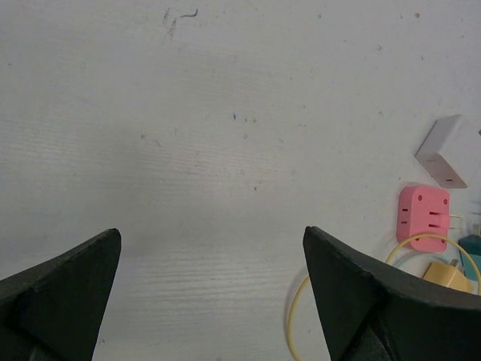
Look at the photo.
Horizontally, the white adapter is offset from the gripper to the right.
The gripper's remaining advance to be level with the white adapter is 142mm.
